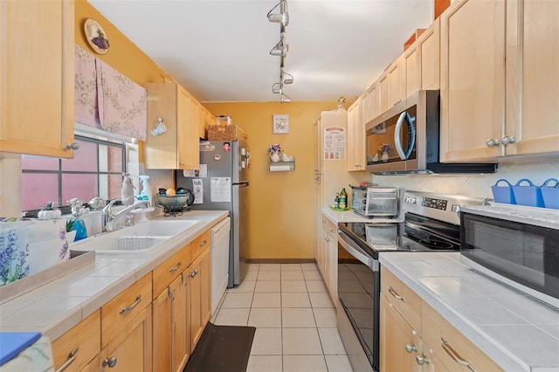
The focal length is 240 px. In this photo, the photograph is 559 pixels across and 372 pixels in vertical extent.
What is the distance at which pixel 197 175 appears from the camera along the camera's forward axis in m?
2.89

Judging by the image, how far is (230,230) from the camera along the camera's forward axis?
2893mm

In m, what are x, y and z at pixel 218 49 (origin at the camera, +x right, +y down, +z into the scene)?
(-0.55, -1.25, 2.23)

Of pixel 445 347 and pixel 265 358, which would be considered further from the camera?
pixel 265 358

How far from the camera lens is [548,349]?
555 mm

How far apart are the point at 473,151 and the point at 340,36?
147 centimetres

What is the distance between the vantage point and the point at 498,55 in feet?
3.20

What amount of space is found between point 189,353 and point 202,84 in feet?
9.20

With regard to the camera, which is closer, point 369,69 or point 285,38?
point 285,38

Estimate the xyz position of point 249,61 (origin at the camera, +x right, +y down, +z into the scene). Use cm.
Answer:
(-30, -125, 245)

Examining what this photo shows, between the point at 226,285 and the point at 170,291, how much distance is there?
1544 millimetres

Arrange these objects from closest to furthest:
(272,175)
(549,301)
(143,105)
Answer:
1. (549,301)
2. (143,105)
3. (272,175)

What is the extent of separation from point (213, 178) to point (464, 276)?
247 centimetres

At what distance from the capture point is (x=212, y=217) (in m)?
2.43

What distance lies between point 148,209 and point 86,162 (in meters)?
0.55

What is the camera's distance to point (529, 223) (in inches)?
30.1

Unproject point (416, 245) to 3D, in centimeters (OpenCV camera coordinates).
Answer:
(80, 35, 143)

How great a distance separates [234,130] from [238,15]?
1308mm

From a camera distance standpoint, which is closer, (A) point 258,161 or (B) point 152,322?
(B) point 152,322

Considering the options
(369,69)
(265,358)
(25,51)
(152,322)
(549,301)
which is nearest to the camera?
(549,301)

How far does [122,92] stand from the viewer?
1.88 m

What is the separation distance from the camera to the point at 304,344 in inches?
76.6

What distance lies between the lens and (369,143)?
2189 mm
